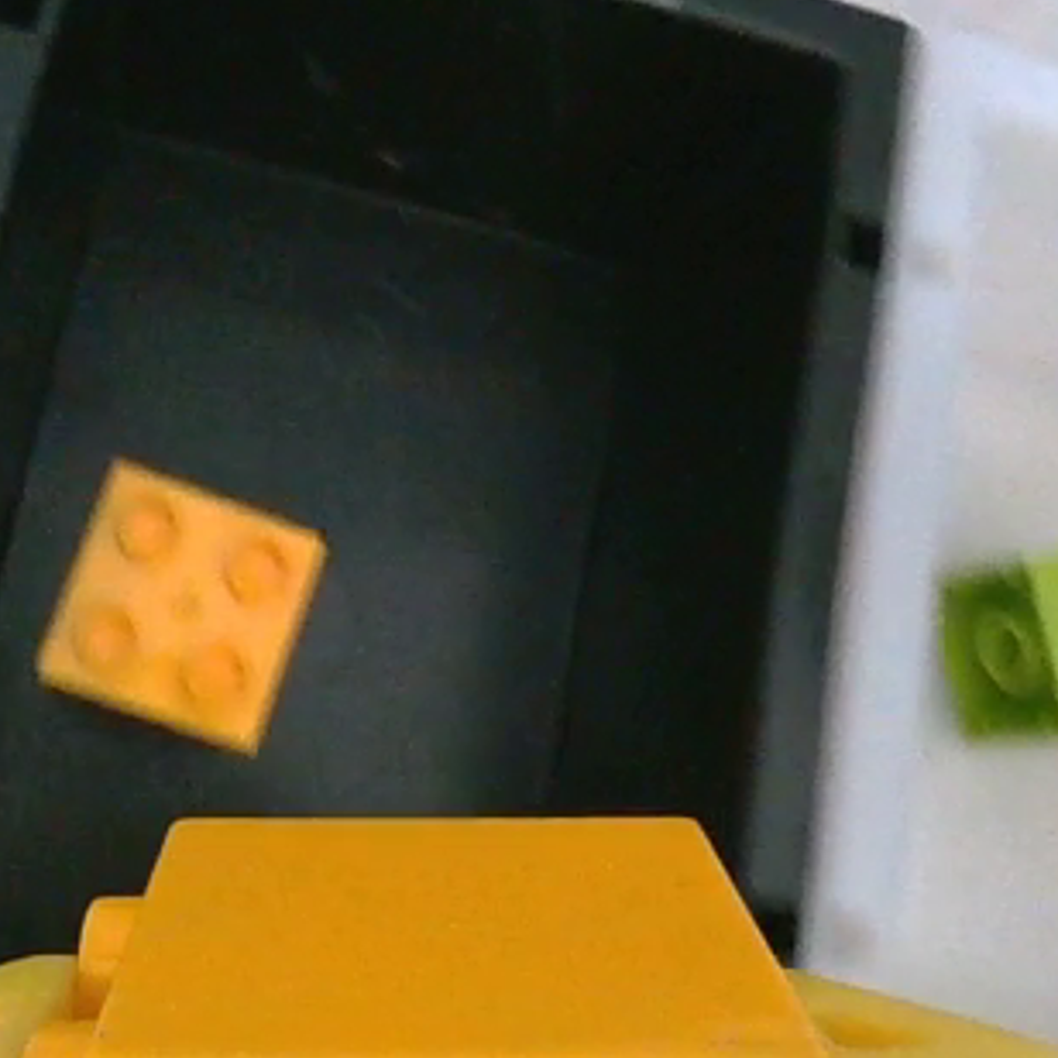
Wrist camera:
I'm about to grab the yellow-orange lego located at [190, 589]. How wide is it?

approximately 3 centimeters

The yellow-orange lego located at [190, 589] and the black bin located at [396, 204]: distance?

approximately 9 centimeters

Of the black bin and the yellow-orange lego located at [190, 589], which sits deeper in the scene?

the black bin

